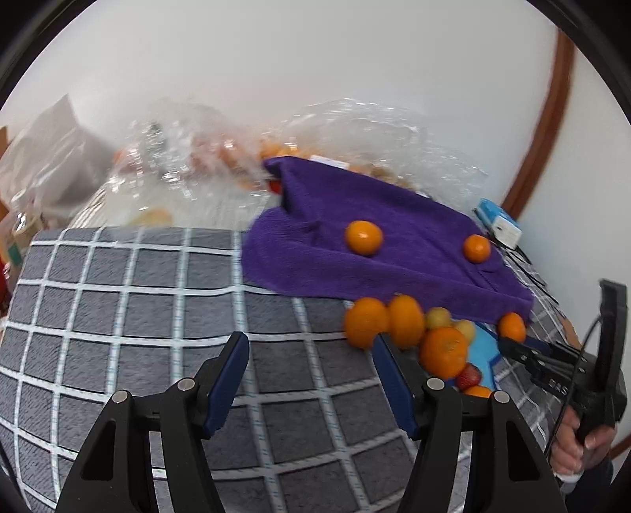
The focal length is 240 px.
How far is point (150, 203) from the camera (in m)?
0.194
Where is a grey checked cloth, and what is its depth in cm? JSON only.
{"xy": [112, 309], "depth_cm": 12.2}
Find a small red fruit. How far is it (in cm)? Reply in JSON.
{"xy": [469, 376], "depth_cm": 14.6}
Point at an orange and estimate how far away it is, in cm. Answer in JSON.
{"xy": [366, 319], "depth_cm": 15.3}
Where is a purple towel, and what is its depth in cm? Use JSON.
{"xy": [296, 251], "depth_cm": 16.1}
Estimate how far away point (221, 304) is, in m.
0.156
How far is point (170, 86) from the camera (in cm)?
27.6
